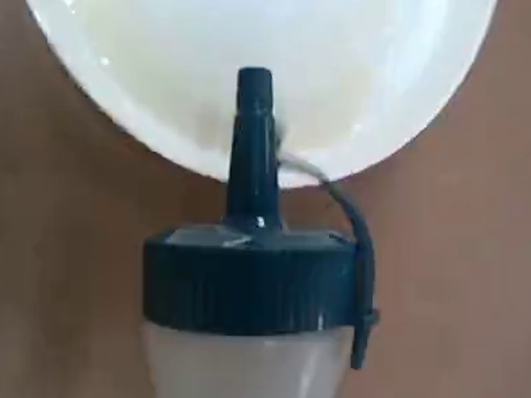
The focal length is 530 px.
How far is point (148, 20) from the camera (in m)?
0.181
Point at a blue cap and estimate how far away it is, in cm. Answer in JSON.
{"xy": [241, 276], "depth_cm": 10.3}
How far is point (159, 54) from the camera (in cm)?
18.5
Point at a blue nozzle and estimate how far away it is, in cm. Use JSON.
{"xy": [253, 188], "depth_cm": 12.2}
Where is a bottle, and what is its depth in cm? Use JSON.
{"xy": [241, 395], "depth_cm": 10.6}
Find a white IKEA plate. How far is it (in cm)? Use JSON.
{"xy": [365, 23], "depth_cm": 20.7}
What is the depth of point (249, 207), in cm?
12.2
